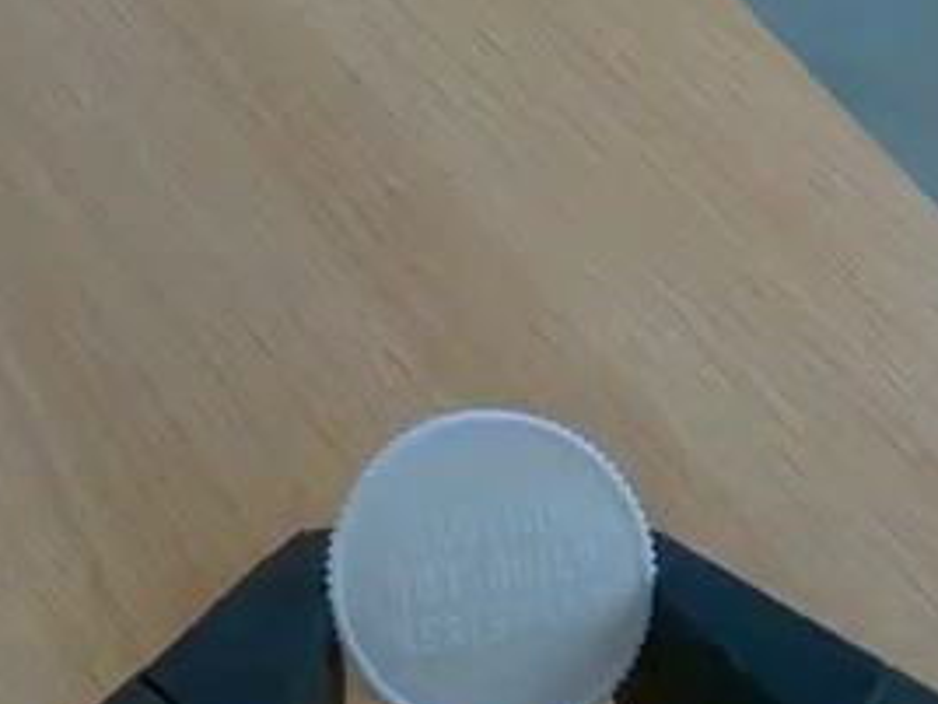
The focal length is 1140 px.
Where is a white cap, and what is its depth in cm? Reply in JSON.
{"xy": [488, 541], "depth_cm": 9.0}
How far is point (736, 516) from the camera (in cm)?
15.3
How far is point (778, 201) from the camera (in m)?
0.17
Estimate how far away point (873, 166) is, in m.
0.17
